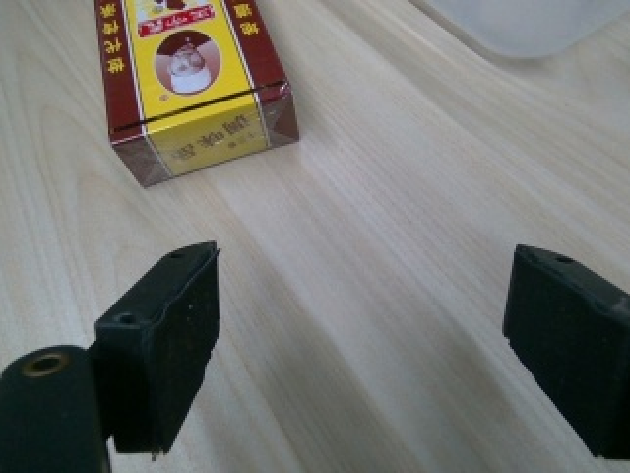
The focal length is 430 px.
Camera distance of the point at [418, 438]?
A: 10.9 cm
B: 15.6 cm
A
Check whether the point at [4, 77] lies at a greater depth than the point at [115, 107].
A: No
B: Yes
B
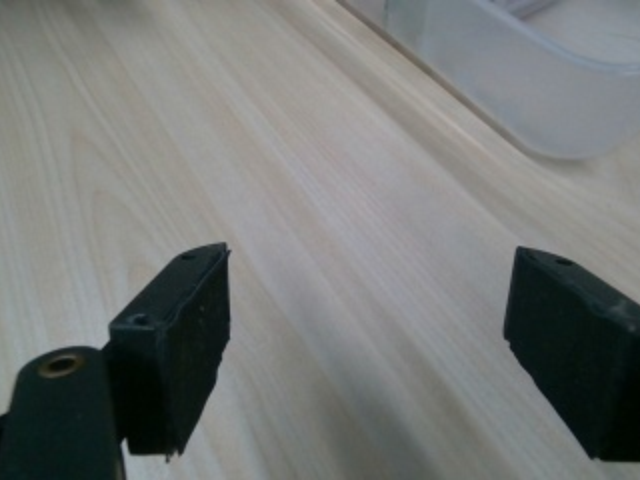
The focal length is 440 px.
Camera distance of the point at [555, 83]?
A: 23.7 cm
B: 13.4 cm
B
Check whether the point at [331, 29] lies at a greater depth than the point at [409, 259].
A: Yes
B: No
A
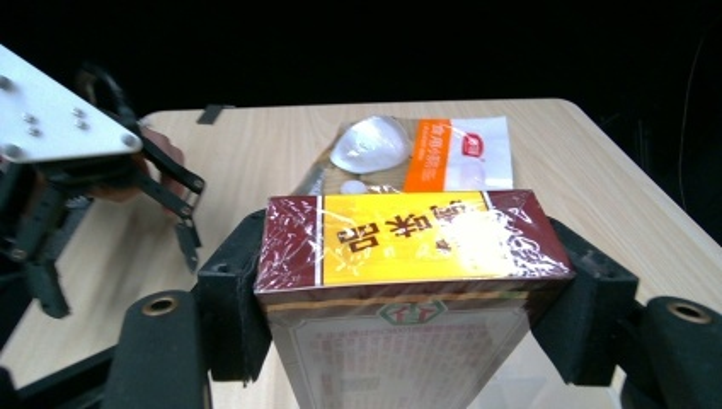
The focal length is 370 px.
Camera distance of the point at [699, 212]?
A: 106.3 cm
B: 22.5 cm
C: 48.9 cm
A
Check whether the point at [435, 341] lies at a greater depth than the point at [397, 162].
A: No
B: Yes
A
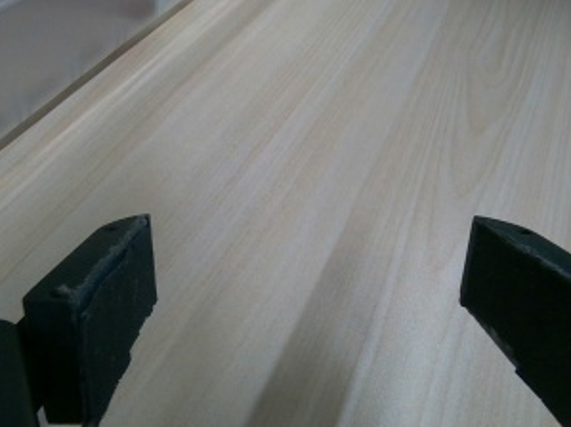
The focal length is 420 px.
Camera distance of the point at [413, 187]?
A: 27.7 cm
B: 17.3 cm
B
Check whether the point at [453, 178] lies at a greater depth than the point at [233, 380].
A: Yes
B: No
A
